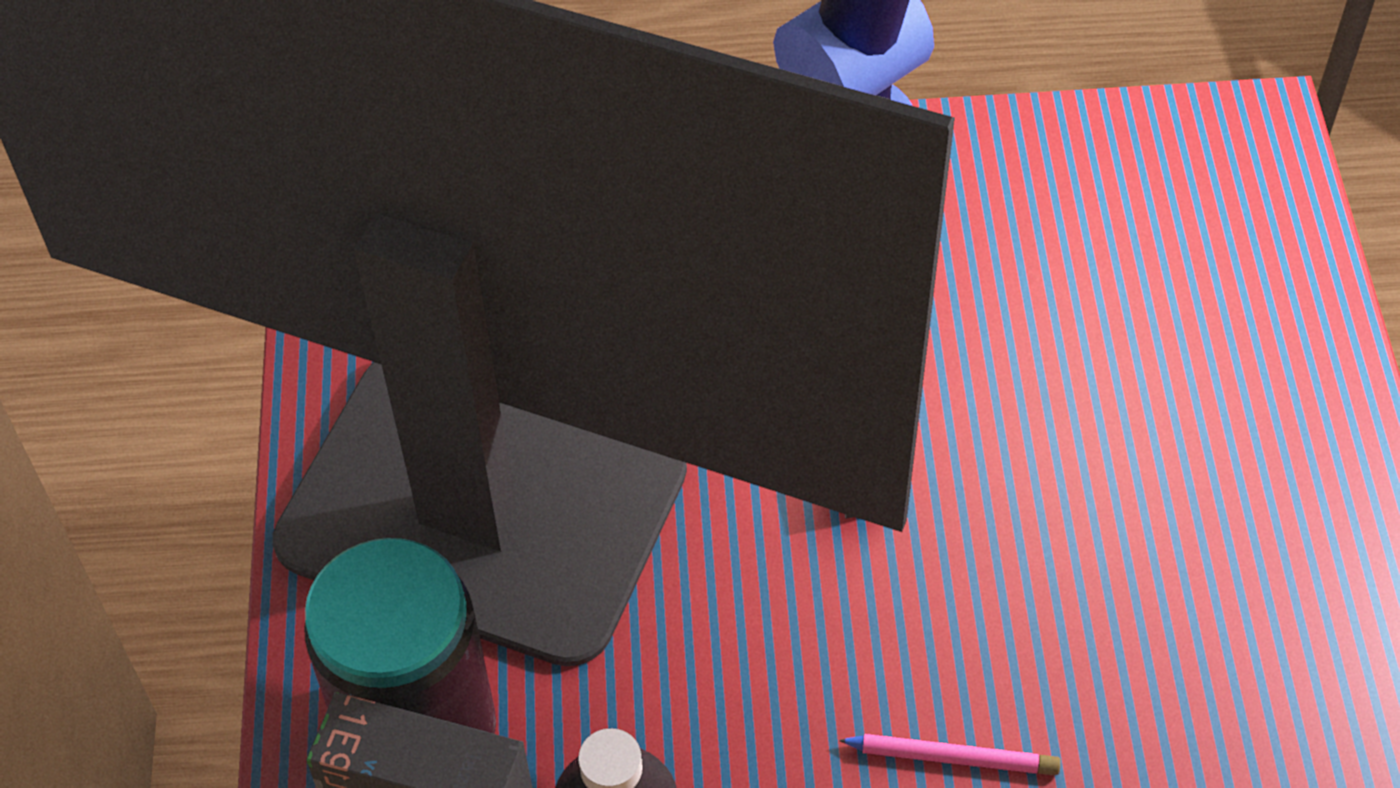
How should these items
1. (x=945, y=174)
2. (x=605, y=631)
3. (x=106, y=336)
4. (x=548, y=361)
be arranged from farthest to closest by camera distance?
1. (x=106, y=336)
2. (x=605, y=631)
3. (x=548, y=361)
4. (x=945, y=174)

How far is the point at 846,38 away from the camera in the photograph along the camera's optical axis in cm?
136.9

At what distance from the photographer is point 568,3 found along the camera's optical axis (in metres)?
2.812

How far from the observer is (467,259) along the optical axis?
3.632 ft

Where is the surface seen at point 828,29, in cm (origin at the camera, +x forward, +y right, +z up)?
(137.6, 8.1, 22.9)

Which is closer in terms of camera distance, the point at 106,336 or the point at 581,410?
the point at 581,410

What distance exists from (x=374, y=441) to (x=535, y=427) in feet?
0.330

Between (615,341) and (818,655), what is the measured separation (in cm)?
26.2

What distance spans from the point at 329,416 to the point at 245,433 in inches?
43.03

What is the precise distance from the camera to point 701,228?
1.028 metres

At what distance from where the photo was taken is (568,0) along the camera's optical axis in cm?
281.5

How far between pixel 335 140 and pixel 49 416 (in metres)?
1.492

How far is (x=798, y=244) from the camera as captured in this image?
1.009m

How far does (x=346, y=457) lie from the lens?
1.358 meters

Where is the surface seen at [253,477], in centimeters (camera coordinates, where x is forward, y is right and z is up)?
(241.2, -49.2, -9.2)

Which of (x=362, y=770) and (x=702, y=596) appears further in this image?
(x=702, y=596)

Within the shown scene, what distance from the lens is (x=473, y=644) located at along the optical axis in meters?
1.158

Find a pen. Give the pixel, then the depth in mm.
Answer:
(955, 754), 1238 mm
